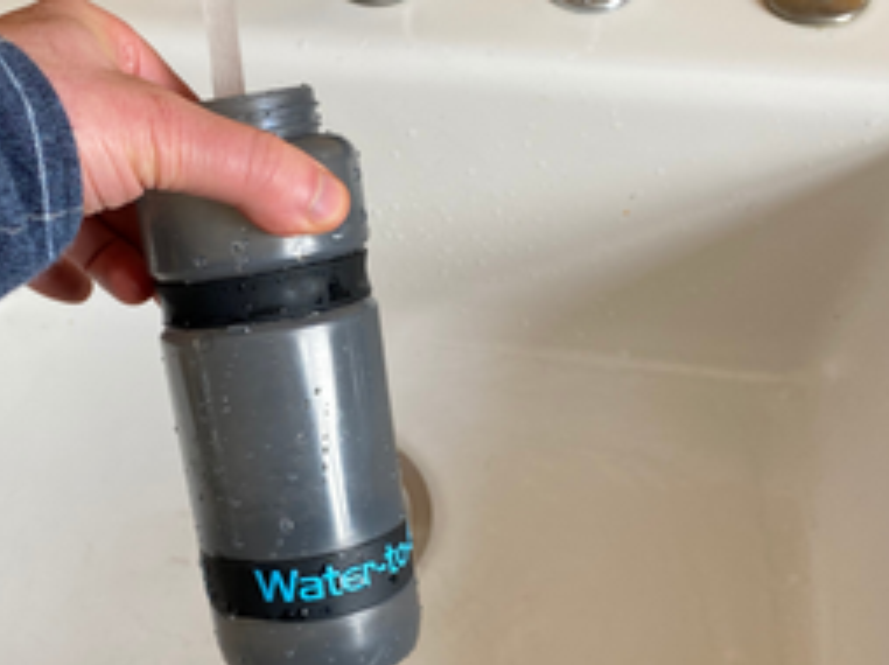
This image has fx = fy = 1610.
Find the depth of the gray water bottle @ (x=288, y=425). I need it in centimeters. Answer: 57.3 cm.
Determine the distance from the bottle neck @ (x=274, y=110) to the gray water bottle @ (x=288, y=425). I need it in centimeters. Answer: 11.2 cm.
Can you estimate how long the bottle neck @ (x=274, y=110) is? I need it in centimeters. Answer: 4.0 cm.
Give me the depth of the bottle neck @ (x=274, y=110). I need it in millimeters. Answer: 568 mm.
